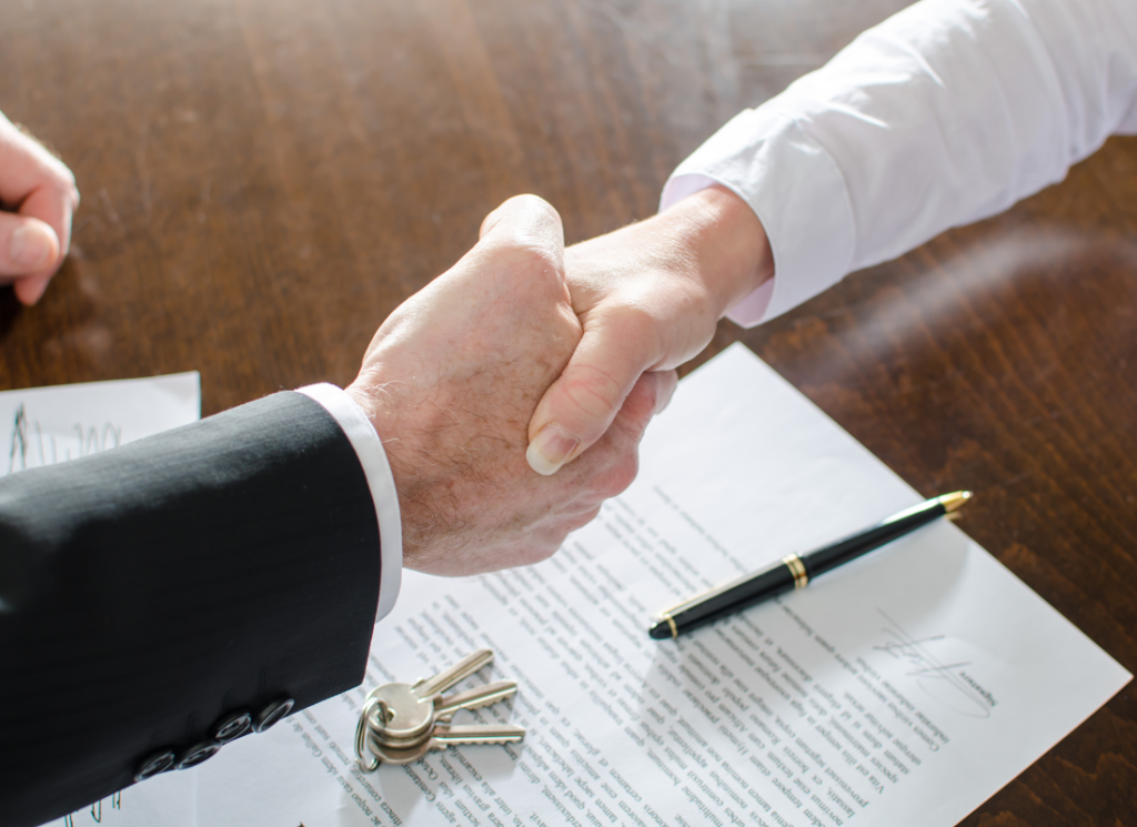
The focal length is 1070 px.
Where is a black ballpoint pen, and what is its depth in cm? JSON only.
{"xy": [798, 568], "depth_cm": 42.5}
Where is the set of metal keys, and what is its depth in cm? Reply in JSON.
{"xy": [429, 716], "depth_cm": 38.0}
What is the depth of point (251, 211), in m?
0.540
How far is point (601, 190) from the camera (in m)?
0.553
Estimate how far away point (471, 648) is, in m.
0.408
